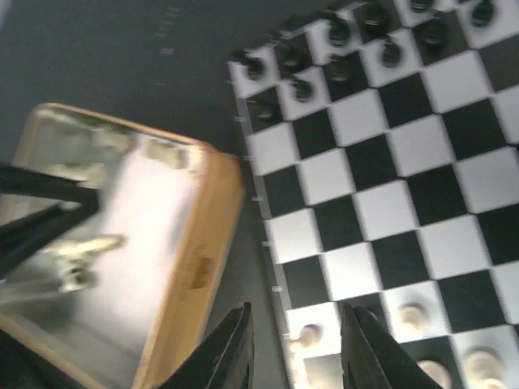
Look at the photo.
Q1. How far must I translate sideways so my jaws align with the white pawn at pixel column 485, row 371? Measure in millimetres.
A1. right: 95mm

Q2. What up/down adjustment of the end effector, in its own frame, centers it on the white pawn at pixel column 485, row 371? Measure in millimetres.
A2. down: 84mm

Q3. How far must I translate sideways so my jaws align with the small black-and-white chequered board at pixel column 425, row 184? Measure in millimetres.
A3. right: 79mm

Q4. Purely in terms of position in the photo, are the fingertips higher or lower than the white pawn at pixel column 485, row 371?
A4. higher

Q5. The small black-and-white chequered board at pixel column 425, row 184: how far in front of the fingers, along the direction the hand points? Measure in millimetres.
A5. about 133mm

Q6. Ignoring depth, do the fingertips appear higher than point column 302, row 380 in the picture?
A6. yes

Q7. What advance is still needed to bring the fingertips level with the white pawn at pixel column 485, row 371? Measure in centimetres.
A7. about 5.4cm

